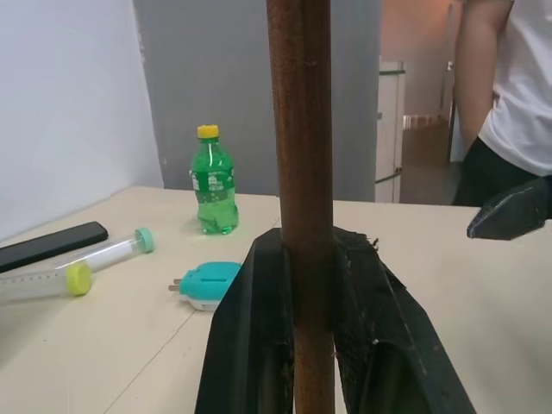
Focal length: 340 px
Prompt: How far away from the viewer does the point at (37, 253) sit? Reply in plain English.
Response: Measured from the camera, the point at (37, 253) is 50.4cm away.

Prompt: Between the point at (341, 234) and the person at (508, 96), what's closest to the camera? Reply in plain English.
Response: For the point at (341, 234) versus the person at (508, 96), closer to the camera is the point at (341, 234).

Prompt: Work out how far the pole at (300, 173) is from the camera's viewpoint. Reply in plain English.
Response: From the lens, the pole at (300, 173) is about 7.3cm away.

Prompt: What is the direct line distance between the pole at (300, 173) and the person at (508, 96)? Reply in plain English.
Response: The person at (508, 96) lies at a distance from the pole at (300, 173) of about 79.7cm.

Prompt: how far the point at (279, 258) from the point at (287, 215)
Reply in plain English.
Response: The direct distance between the point at (279, 258) and the point at (287, 215) works out to 1.0cm.

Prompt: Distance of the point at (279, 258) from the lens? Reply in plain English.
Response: The point at (279, 258) has a depth from the camera of 7.6cm.

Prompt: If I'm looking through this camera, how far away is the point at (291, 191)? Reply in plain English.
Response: Looking through the camera, the point at (291, 191) is about 7.5cm away.

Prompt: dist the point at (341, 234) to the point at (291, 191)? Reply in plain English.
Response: The distance from the point at (341, 234) to the point at (291, 191) is 1.9cm.

